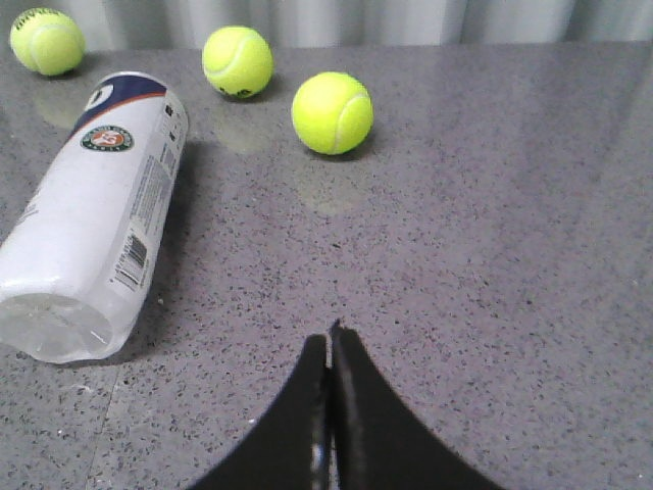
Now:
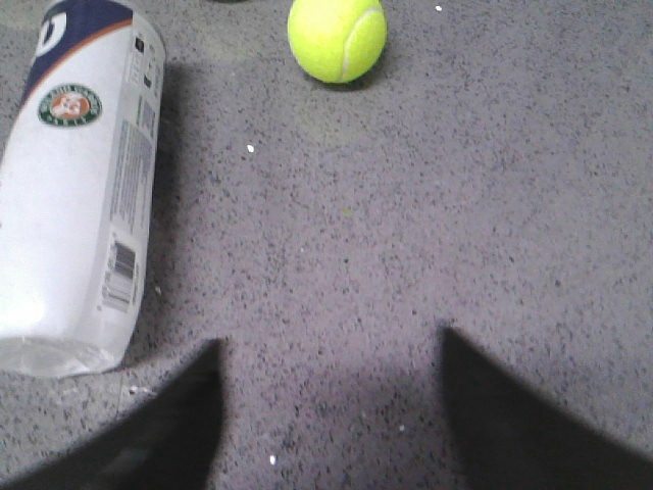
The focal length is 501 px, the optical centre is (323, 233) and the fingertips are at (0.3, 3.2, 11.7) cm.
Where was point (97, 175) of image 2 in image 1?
[124, 186]
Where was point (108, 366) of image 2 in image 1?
[109, 350]
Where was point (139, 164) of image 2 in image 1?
[158, 189]
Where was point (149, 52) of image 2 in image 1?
[176, 117]
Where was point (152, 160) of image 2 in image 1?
[169, 192]
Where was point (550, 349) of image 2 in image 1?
[524, 353]
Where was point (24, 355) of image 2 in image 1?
[33, 330]
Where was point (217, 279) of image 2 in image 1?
[216, 293]
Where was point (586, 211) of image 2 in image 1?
[551, 249]
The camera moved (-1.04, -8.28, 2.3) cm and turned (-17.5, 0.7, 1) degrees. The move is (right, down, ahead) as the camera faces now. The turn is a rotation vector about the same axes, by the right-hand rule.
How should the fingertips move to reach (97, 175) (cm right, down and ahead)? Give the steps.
Same point in image 1: (124, 186)
Lens distortion: small
Without the rotation = (124, 186) rotated by (17.5, -0.7, -1) degrees = (98, 25)
Disparity in y = 25 - 175 = -150 px
Pixels from centre = 25 - 233 = -208 px
Depth = (focal length × move down - pixels from centre × move ahead) / disparity = (501 × (-8.28) - (-208) × 2.3) / (-150) = (-4148.28 - (-478.4)) / (-150) = -3669.88 / (-150) = 24.5 cm
Right of the camera ≈ -10.9 cm
Down from the camera ≈ -2.8 cm
From the fingertips = (right, down, depth) - fingertips = (-10.9, -2.8, 24.5) - (0.3, 3.2, 11.7) = (-11.2, -6.0, 12.8) cm
Is that point where the fingertips would close? no
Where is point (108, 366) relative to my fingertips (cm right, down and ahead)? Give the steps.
Same point in image 1: (109, 350)
Lens distortion: small
Without the rotation = (109, 350) rotated by (17.5, -0.7, -1) degrees = (108, 199)
Disparity in y = 199 - 366 = -167 px
Pixels from centre = 199 - 233 = -34 px
Depth = (focal length × move down - pixels from centre × move ahead) / disparity = (501 × (-8.28) - (-34) × 2.3) / (-167) = (-4148.28 - (-78.2)) / (-167) = -4070.08 / (-167) = 24.4 cm
Right of the camera ≈ -10.3 cm
Down from the camera ≈ 6.4 cm
From the fingertips = (right, down, depth) - fingertips = (-10.3, 6.4, 24.4) - (0.3, 3.2, 11.7) = (-10.6, 3.2, 12.7) cm
Is that point where the fingertips would close? no
